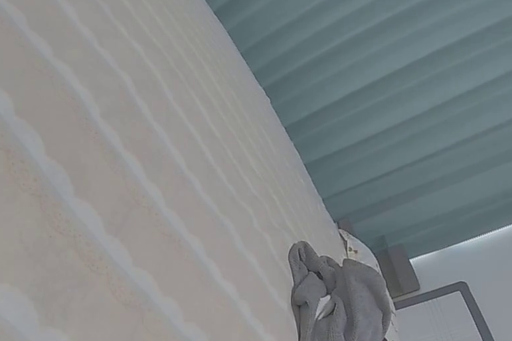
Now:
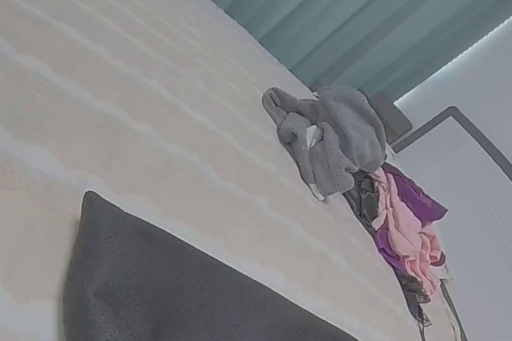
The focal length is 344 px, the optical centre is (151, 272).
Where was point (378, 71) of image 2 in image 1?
[404, 226]
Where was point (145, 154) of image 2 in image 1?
out of view
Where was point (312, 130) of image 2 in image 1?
[325, 301]
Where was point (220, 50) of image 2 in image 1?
[267, 188]
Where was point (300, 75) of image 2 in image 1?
[332, 209]
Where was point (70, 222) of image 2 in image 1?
out of view
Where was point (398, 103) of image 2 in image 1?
[413, 261]
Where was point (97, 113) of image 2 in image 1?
[130, 288]
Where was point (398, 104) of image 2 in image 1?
[413, 262]
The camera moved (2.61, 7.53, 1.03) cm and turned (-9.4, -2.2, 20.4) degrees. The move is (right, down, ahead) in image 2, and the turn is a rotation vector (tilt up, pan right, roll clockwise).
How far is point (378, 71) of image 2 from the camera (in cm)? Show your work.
In image 1: (404, 226)
Lens distortion: too large to triangulate
Estimated depth ≈ 131.7 cm
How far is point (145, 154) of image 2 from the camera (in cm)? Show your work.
In image 1: out of view, so can't triangulate
Estimated depth ≈ 20.5 cm
